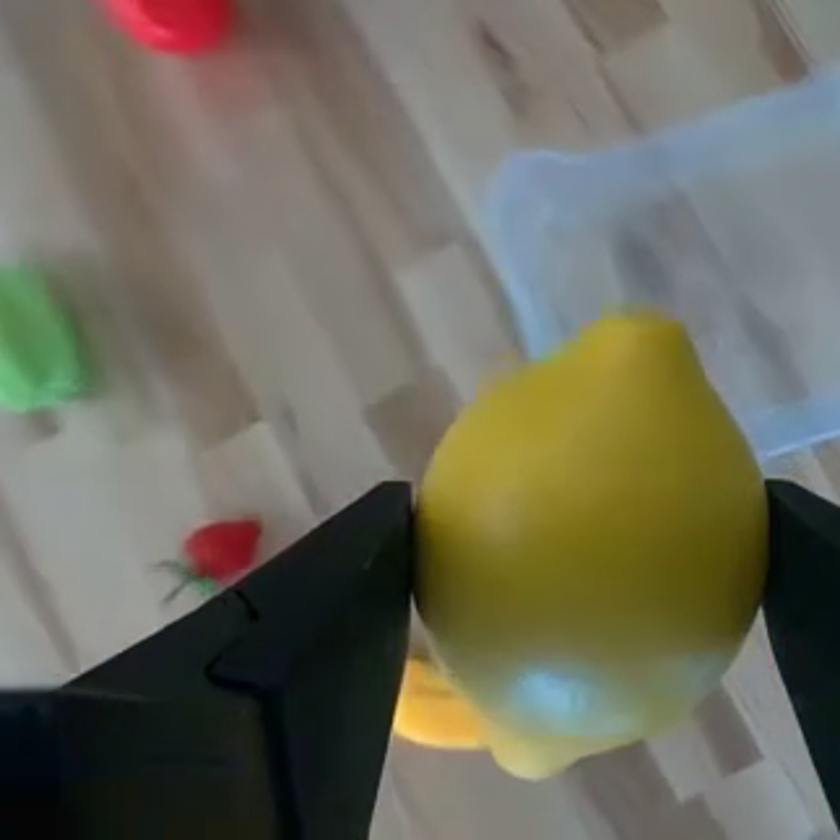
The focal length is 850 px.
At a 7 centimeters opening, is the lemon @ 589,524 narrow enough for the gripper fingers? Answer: yes
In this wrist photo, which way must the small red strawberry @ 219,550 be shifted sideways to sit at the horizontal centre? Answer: right
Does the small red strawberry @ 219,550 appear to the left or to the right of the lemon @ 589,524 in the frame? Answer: left
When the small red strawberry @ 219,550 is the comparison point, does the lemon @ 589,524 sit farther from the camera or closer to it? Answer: closer
